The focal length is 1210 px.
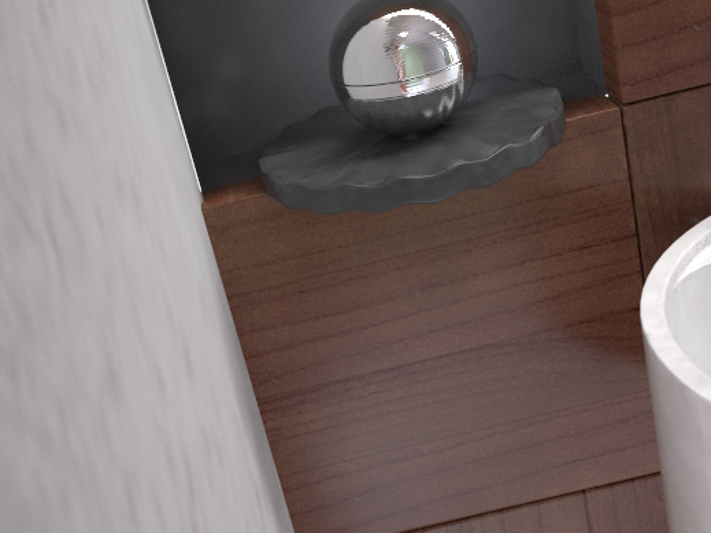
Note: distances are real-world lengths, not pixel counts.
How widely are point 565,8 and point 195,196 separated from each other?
34 cm

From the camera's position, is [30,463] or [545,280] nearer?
[30,463]

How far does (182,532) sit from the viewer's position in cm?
51

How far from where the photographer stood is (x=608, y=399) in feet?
3.20

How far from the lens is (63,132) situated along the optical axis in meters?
0.47

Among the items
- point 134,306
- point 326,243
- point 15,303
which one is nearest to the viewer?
point 15,303

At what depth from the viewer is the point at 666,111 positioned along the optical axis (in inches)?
34.9

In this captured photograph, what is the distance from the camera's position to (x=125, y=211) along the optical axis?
56 cm

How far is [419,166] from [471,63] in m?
0.08

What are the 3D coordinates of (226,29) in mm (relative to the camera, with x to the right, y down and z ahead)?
(-101, -185, 950)

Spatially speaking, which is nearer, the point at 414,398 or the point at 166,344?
the point at 166,344

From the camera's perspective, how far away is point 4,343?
325mm

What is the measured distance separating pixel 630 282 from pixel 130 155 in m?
0.46

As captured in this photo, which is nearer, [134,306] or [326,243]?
[134,306]

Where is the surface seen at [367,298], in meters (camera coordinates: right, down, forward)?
(0.01, 0.02, 0.92)

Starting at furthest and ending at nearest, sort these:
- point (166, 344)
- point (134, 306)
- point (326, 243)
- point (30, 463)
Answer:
point (326, 243), point (166, 344), point (134, 306), point (30, 463)

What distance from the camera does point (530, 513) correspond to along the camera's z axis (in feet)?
3.31

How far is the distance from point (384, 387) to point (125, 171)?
0.41m

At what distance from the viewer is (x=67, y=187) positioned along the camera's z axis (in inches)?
17.8

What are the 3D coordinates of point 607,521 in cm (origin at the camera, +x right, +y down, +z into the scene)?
(21, 21, 102)

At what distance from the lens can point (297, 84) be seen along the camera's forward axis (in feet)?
3.19

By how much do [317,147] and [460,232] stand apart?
127 mm

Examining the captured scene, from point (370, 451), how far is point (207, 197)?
0.80ft
